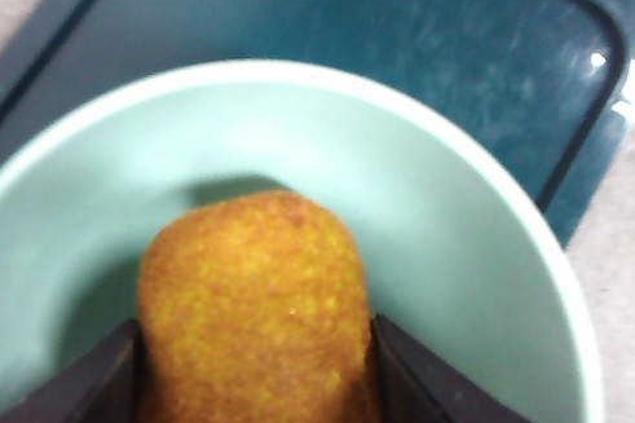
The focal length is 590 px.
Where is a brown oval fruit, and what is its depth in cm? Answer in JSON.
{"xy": [258, 405], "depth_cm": 10.8}
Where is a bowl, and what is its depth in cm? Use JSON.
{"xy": [31, 277], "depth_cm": 12.6}
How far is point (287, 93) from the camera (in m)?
0.12
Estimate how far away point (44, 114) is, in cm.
17.0
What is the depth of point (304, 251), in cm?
11.8
